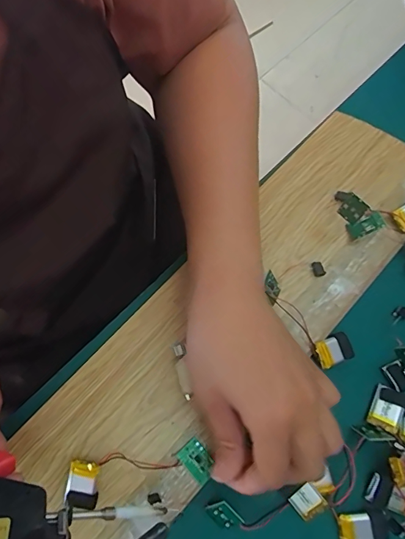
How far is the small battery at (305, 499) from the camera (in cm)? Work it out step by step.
Edge pixels: (299, 487), (320, 512)
Actual size ≈ 2.3 cm
Size in the image = √((320 − 299)² + (512 − 487)²) = 33 px
Focal length ≈ 410 px
Distance = focal length × actual size / size in the image = 410 × 2.3 / 33 = 28.6 cm
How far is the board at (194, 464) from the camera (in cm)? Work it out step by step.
Edge pixels: (181, 447), (210, 479)
Actual size ≈ 3.0 cm
Size in the image = √((210 − 181)² + (479 − 447)²) = 43 px
Distance = focal length × actual size / size in the image = 410 × 3.0 / 43 = 28.6 cm
